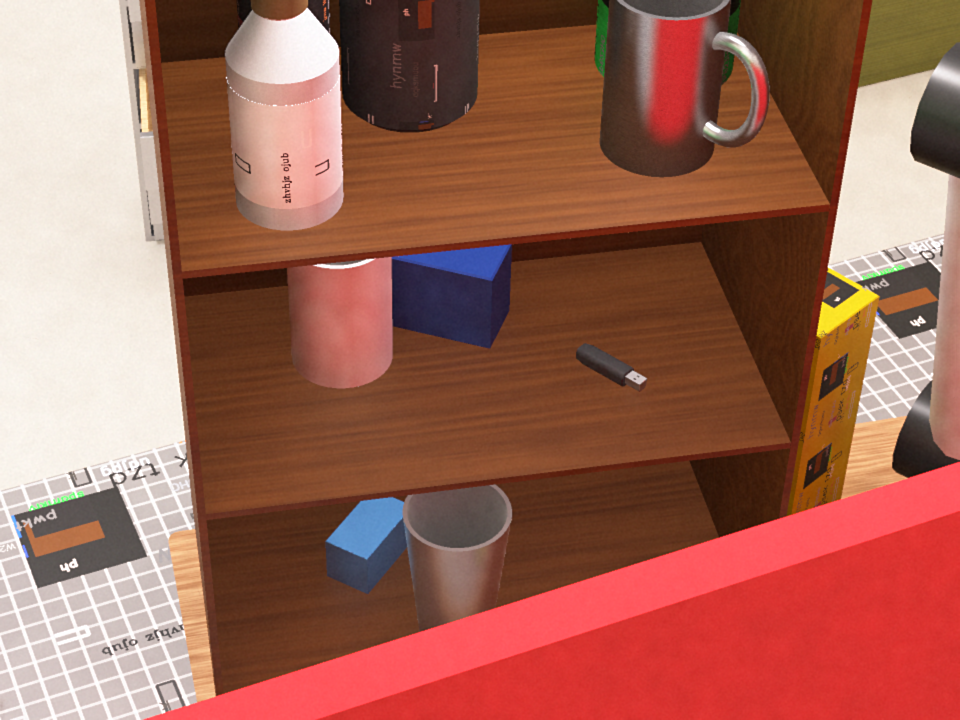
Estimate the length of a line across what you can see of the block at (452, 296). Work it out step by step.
True span: about 7.8 cm
Edges: (392, 298), (509, 296)
Span in pixels = sqrt((509 - 392)^2 + (298 - 296)^2) = 117 px
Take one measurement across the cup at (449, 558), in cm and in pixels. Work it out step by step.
True span: about 6.4 cm
Edges: (410, 564), (505, 550)
Span in pixels = sqrt((505 - 410)^2 + (564 - 550)^2) = 96 px
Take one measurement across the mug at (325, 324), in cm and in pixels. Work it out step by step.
True span: about 6.5 cm
Edges: (290, 326), (391, 321)
Span in pixels = sqrt((391 - 290)^2 + (326 - 321)^2) = 101 px
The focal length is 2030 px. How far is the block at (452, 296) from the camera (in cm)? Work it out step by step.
Distance from the camera = focal length * true span / span in pixels = 2030 * 7.8 / 117 = 135.3 cm
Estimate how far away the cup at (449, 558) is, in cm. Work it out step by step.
Distance from the camera = focal length * true span / span in pixels = 2030 * 6.4 / 96 = 135.3 cm
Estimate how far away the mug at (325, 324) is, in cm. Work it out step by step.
Distance from the camera = focal length * true span / span in pixels = 2030 * 6.5 / 101 = 130.6 cm
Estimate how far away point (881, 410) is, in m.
1.597
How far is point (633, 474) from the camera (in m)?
1.530
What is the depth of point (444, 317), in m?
1.343
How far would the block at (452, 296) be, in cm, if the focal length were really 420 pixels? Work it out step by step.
Distance from the camera = focal length * true span / span in pixels = 420 * 7.8 / 117 = 28.0 cm
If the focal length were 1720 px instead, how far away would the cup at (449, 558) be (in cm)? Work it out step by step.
Distance from the camera = focal length * true span / span in pixels = 1720 * 6.4 / 96 = 114.7 cm
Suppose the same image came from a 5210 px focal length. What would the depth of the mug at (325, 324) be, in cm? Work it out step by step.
Distance from the camera = focal length * true span / span in pixels = 5210 * 6.5 / 101 = 335.3 cm
